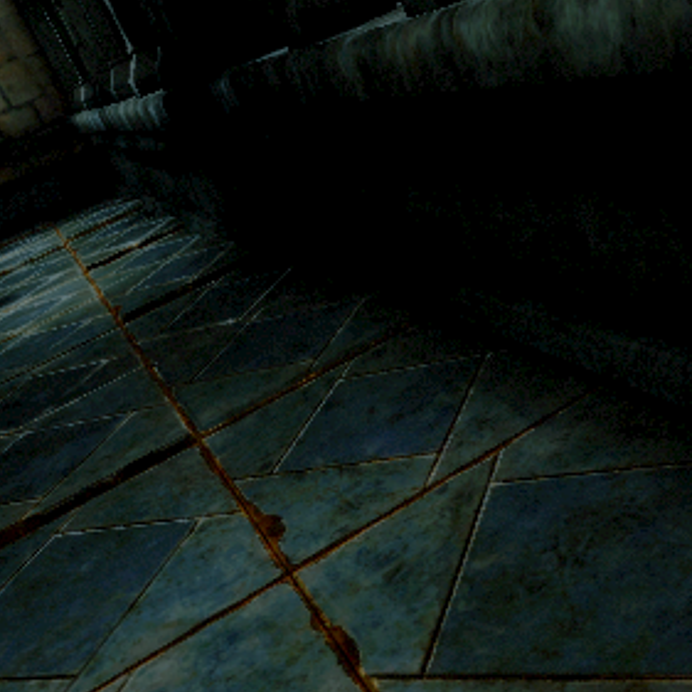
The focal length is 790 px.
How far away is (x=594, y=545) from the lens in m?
1.41

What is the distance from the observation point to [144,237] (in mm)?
6367

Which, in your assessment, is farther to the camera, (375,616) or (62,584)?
(62,584)

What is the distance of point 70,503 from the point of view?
2.52m

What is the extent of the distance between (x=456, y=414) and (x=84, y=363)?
2.42m

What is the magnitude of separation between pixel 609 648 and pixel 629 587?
0.47 ft

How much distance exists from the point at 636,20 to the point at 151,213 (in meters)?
6.69

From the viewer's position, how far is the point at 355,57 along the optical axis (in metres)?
2.35

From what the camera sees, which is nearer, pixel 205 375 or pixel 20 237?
pixel 205 375

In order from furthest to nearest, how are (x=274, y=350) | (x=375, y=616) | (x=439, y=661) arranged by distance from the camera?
(x=274, y=350)
(x=375, y=616)
(x=439, y=661)

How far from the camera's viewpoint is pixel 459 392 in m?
2.20

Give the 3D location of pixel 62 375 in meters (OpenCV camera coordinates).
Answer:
(-1.29, 0.18, 3.94)

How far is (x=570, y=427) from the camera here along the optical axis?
182cm

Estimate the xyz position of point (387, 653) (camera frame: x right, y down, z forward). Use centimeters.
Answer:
(7, 56, 137)

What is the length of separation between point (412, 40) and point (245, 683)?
149 cm

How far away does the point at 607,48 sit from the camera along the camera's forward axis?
139 cm

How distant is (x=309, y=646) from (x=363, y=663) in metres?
0.15

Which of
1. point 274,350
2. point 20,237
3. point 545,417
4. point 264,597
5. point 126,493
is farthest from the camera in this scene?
point 20,237

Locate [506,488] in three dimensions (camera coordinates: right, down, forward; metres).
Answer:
(0.36, 0.32, 1.69)

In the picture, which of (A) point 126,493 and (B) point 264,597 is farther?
(A) point 126,493

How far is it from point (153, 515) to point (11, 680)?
1.93 feet

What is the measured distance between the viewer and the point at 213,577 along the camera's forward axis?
1.84m

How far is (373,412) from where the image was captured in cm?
230
